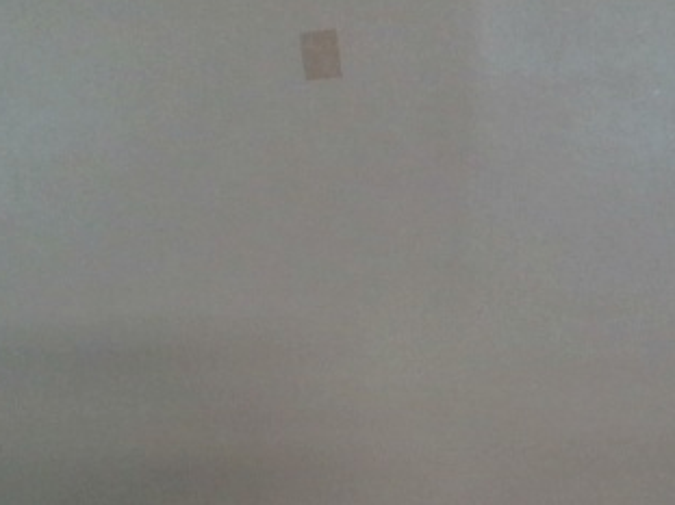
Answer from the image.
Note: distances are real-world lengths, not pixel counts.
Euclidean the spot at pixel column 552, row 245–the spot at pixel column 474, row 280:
57 mm.
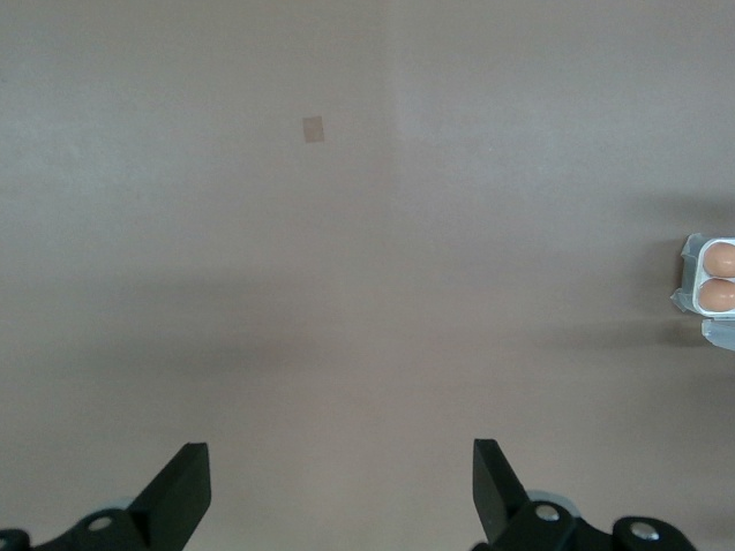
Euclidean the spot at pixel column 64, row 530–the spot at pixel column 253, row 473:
285 mm.
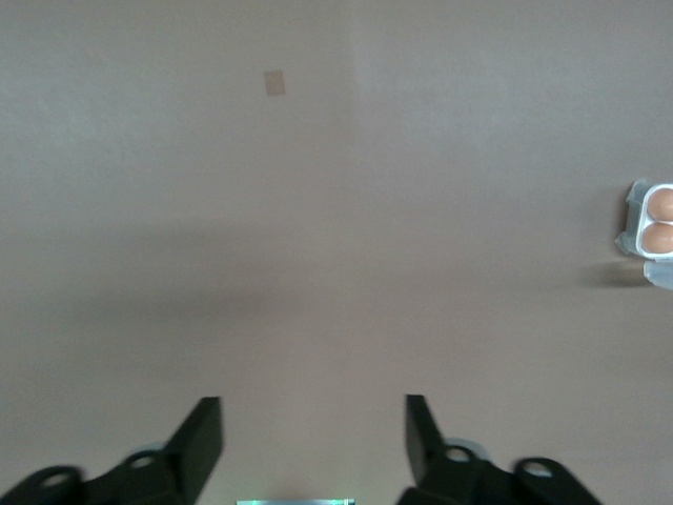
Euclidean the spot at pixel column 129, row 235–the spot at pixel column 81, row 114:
163 mm.
